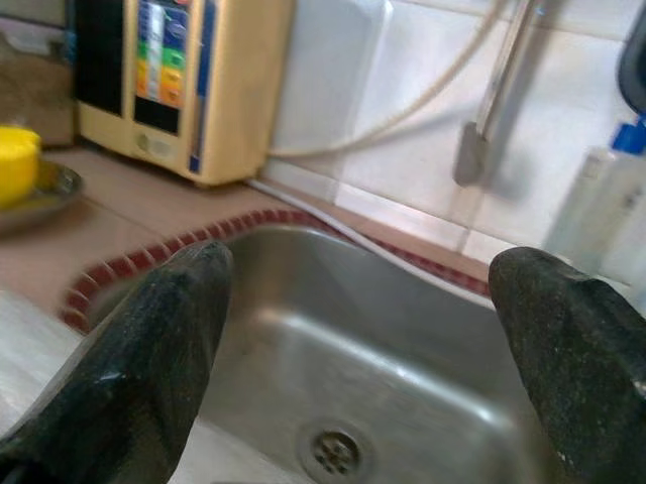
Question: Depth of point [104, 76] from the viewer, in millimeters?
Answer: Somewhere near 485 millimeters.

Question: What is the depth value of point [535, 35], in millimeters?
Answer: Around 443 millimeters.

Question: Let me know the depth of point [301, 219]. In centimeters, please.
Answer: Somewhere near 52.2 centimeters.

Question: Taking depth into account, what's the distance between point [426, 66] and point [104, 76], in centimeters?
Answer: It's about 39.1 centimeters.

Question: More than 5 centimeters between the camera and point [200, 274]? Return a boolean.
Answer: True

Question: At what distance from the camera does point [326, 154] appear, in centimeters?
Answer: That's 58.0 centimeters.

